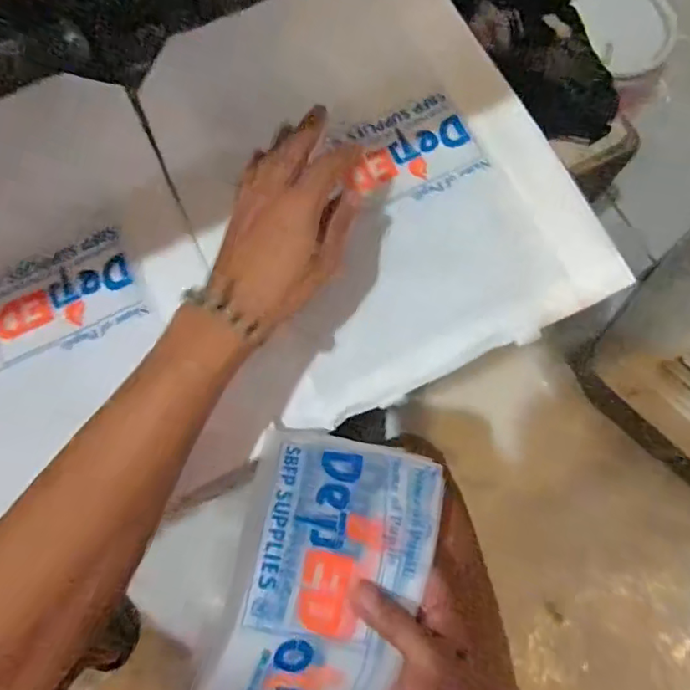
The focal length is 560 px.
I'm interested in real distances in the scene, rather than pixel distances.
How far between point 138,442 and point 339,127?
33.8 cm

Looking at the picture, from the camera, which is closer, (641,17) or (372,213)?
(372,213)

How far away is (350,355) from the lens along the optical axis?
49.8 centimetres

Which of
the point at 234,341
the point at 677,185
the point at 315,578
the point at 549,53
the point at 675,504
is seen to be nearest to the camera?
the point at 234,341

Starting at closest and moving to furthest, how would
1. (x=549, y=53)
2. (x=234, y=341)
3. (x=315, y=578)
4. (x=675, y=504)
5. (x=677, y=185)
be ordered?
(x=234, y=341) < (x=315, y=578) < (x=549, y=53) < (x=675, y=504) < (x=677, y=185)

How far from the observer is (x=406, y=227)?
1.633 feet

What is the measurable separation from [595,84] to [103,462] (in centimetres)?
62.9

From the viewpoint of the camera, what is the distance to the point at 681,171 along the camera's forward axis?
3.109 ft

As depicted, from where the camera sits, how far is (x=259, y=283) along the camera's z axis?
353 mm

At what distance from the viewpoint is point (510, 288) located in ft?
1.600

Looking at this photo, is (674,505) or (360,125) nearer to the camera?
(360,125)

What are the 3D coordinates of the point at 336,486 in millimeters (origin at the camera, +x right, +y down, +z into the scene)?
(-5, 102, 440)

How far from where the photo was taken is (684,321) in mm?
637

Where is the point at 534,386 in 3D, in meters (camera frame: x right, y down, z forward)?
(0.317, 0.063, 0.933)

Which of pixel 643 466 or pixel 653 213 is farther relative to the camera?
pixel 653 213

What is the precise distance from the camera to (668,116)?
0.967 m

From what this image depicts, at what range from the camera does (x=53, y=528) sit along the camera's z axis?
0.322 m

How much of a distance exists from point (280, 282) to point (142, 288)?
0.682ft

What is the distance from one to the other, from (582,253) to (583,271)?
0.053 ft

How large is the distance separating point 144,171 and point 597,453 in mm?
779

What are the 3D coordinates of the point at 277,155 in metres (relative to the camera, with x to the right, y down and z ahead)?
(-0.048, -0.139, 0.392)

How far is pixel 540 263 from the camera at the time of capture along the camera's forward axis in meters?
0.477

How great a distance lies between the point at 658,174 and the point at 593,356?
381 millimetres
